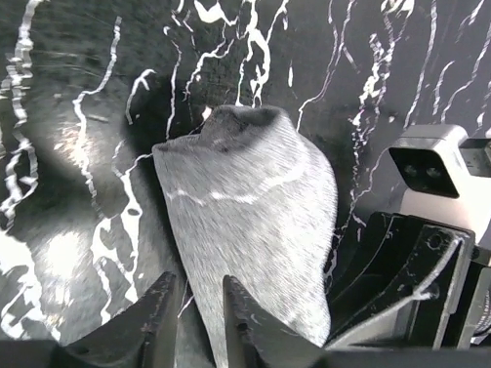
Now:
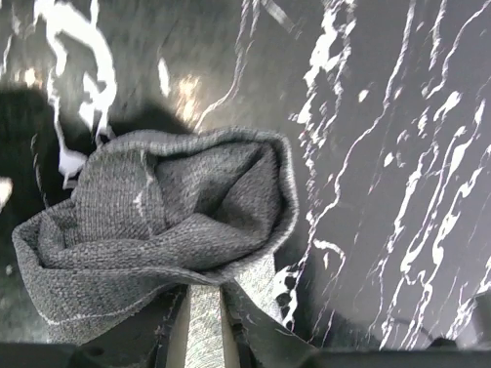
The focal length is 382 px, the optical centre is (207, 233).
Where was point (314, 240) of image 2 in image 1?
[353, 214]
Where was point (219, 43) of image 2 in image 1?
[319, 65]
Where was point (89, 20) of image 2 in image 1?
[265, 40]
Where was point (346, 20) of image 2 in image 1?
[385, 71]
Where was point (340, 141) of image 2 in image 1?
[375, 145]
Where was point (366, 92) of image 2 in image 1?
[393, 118]
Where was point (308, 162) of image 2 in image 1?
[355, 153]
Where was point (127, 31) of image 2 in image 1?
[280, 48]
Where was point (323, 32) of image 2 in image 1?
[372, 74]
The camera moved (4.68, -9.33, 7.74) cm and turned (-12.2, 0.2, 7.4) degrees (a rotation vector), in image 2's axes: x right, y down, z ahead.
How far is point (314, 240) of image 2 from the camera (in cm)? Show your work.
In image 1: (353, 214)
Lens distortion: small
Corrected for the turn = (353, 214) rotated by (12.2, -0.2, -7.4) degrees = (348, 111)
Parallax in y = 111 - 240 = -129 px
Pixels from centre = 111 - 233 = -122 px
Depth = (focal length * move down - pixels from centre * move ahead) / parallax = (382 * (-9.33) - (-122) * 7.74) / (-129) = (-3564.06 - (-944.28)) / (-129) = -2619.78 / (-129) = 20.3 cm
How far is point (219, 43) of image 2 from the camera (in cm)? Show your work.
In image 1: (319, 65)
Lens distortion: small
Corrected for the turn = (319, 65) rotated by (12.2, -0.2, -7.4) degrees = (301, -59)
Parallax in y = -59 - 43 = -102 px
Pixels from centre = -59 - 233 = -292 px
Depth = (focal length * move down - pixels from centre * move ahead) / parallax = (382 * (-9.33) - (-292) * 7.74) / (-102) = (-3564.06 - (-2260.08)) / (-102) = -1303.98 / (-102) = 12.8 cm
